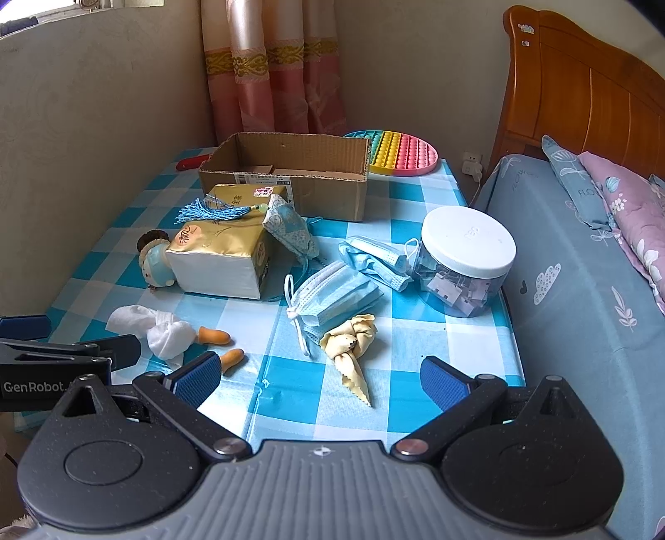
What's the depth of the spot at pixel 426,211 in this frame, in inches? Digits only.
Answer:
16.7
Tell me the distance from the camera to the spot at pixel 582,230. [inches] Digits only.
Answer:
23.5
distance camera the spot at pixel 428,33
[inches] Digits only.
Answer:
32.0
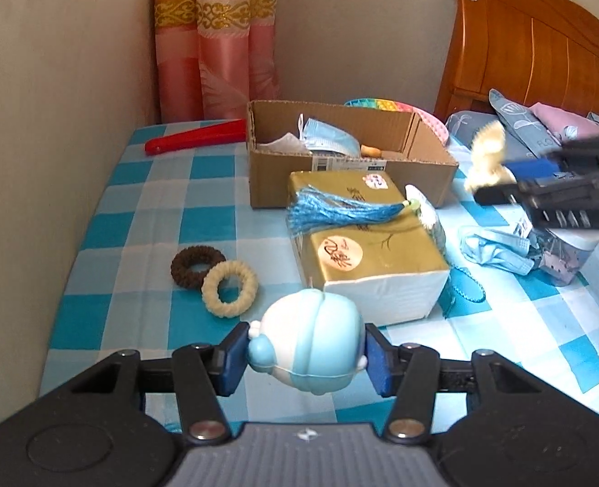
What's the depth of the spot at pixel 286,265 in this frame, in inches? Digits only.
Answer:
11.7
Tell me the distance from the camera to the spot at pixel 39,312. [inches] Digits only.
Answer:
8.1
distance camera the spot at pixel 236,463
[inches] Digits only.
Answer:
1.9
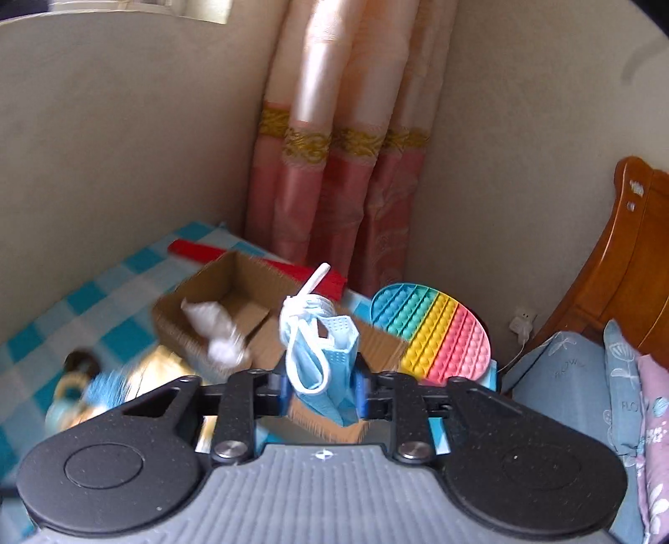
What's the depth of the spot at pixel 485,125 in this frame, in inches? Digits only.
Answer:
31.1
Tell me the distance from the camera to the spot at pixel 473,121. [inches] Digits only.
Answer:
31.5
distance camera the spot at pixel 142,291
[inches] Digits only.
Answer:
14.6
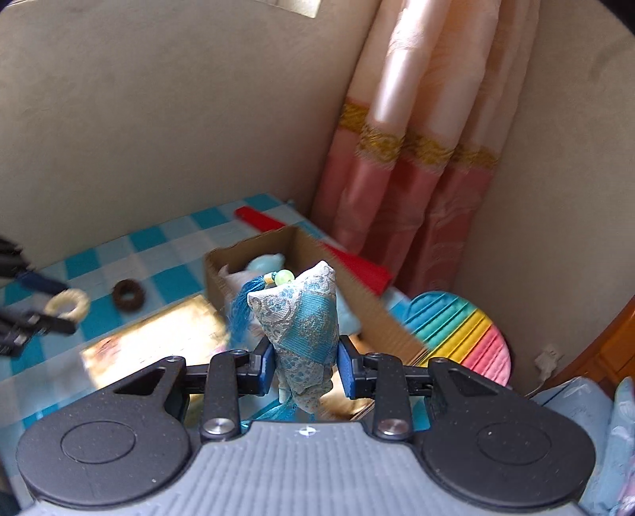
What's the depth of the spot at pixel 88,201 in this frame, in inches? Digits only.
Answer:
12.5
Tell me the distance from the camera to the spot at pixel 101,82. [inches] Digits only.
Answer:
9.0
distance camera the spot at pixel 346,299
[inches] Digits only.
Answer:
13.7
